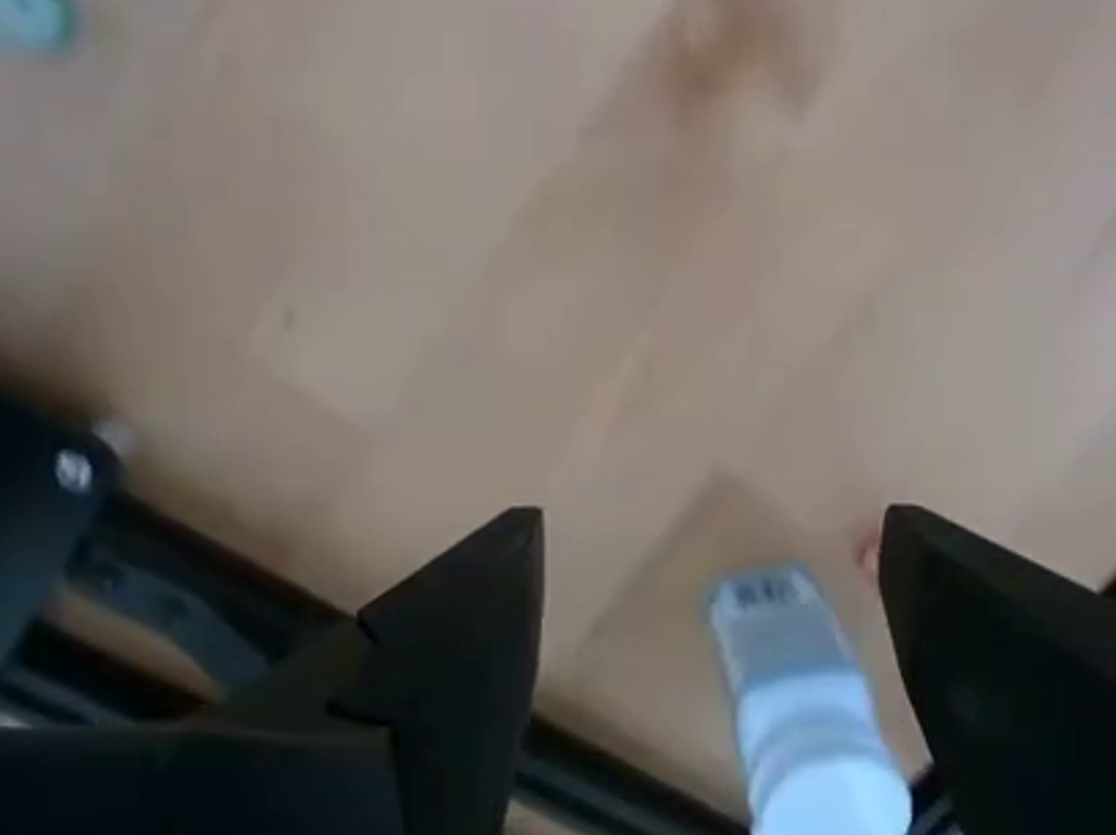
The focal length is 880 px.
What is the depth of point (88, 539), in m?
0.248
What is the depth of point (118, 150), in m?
0.235
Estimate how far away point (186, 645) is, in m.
0.258
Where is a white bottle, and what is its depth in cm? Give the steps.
Location: (796, 733)
Edge pixels: (736, 735), (875, 708)
Size in the image = sqrt((875 - 736)^2 + (735 - 708)^2) = 142 px
Actual size ≈ 3.8 cm
Distance = focal length * actual size / size in the image = 880 * 3.8 / 142 = 23.5 cm
